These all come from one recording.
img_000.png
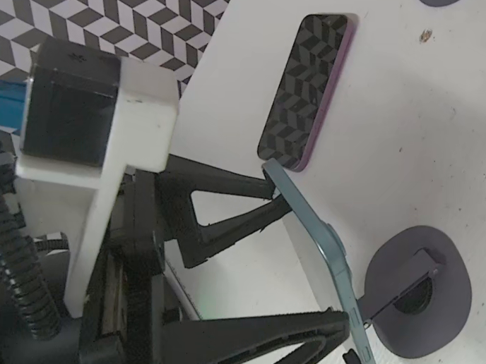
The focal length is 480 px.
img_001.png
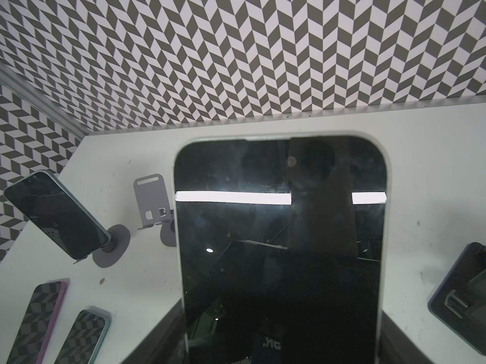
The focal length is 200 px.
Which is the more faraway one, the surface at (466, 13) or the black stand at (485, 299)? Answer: surface at (466, 13)
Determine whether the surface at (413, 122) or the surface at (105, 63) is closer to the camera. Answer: surface at (413, 122)
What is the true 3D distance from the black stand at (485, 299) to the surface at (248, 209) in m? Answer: 0.28
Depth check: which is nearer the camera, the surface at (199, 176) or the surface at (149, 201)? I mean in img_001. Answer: surface at (199, 176)
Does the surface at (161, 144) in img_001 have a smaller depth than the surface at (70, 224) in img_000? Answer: No
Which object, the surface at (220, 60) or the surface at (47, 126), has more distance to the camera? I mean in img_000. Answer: surface at (220, 60)
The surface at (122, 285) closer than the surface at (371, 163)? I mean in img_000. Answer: Yes
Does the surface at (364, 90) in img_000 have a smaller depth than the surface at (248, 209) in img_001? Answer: No
